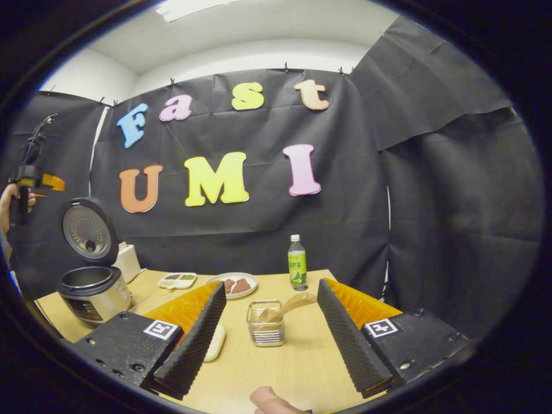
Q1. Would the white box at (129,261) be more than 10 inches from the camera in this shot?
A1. Yes.

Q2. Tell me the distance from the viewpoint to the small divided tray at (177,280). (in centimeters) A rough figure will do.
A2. Close to 65 centimeters.

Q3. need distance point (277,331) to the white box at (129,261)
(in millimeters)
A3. roughly 755 millimeters

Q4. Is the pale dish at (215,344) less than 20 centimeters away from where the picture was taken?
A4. No.

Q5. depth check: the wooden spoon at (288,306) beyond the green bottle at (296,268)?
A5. No.

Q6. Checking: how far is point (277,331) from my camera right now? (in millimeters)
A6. 308 millimeters or so.

